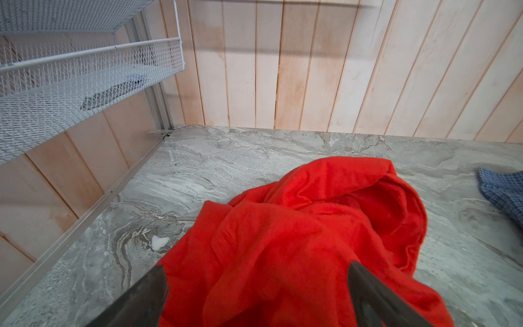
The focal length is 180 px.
Does the TCP fall short of the red cloth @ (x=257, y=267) after 10 mm along its heading? Write 1 for yes and 0 for no. Answer: 1
